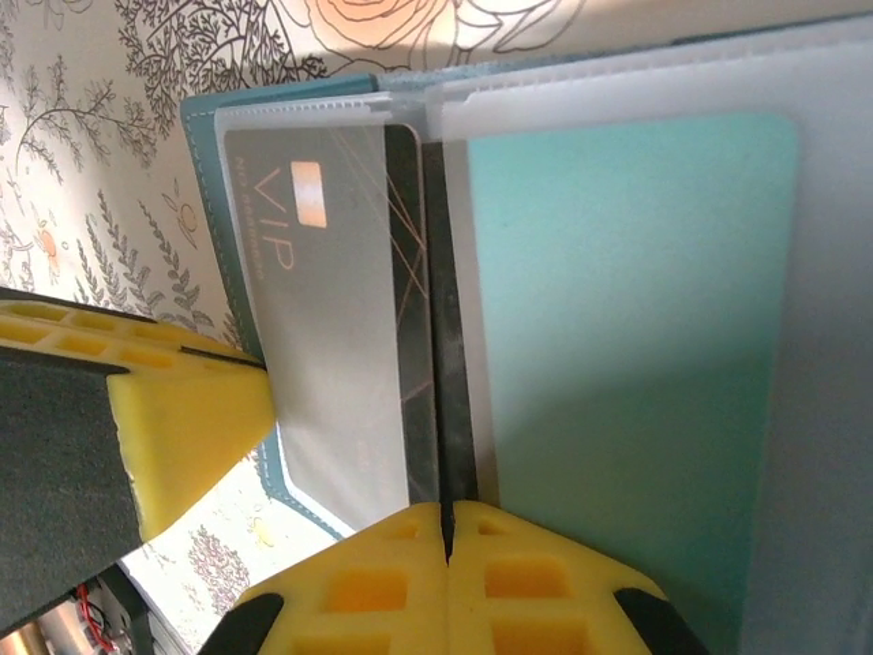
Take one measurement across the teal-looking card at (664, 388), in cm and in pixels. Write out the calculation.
Real span ~ 3.6 cm
Edges: (490, 404), (770, 379)
Apparent span = sqrt((770 - 490)**2 + (404 - 379)**2) = 281 px
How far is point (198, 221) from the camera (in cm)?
13.9
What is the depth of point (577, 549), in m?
0.072
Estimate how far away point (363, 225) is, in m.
0.084
